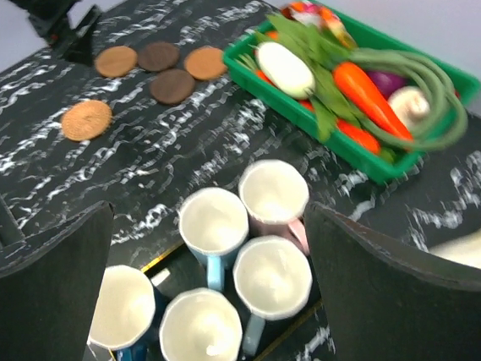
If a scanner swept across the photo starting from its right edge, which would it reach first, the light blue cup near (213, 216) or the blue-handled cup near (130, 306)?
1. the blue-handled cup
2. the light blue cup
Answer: 2. the light blue cup
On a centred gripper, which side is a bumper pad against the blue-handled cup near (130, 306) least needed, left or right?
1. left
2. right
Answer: 2. right
